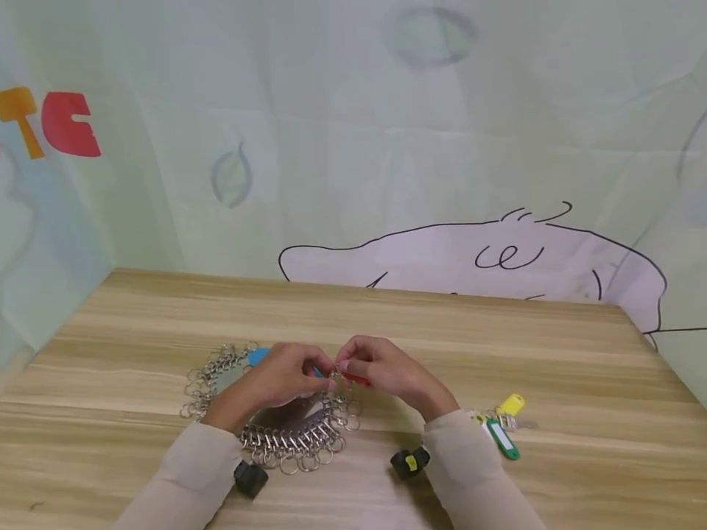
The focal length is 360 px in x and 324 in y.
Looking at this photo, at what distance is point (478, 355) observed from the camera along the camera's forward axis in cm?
60.1

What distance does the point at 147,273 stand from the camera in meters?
0.648

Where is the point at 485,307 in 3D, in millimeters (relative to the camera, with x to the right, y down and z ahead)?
(246, 88, 696)

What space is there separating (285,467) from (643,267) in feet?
2.267

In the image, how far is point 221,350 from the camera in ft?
1.770

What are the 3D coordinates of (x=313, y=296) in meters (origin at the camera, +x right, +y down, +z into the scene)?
(-0.074, 0.065, 0.665)

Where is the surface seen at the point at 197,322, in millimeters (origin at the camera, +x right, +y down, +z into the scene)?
(-256, 105, 574)

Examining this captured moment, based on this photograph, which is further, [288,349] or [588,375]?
[588,375]

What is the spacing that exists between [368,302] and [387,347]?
0.704ft

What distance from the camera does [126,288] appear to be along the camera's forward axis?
24.07 inches

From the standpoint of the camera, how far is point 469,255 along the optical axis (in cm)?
66.5

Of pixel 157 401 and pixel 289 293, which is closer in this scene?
pixel 157 401

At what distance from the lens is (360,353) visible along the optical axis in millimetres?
493

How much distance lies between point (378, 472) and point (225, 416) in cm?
20.5

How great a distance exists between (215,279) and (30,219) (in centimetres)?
28.9

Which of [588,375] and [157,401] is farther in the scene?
[588,375]

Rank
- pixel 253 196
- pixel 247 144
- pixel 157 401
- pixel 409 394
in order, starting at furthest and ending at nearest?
1. pixel 253 196
2. pixel 247 144
3. pixel 157 401
4. pixel 409 394

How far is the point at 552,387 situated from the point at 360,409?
30.2cm

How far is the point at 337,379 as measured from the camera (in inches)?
19.42

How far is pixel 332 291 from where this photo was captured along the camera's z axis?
68.6cm

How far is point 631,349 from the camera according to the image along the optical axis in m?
0.657

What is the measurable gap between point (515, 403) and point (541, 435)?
2.02 inches

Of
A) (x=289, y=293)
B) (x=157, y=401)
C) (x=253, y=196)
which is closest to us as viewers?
(x=157, y=401)
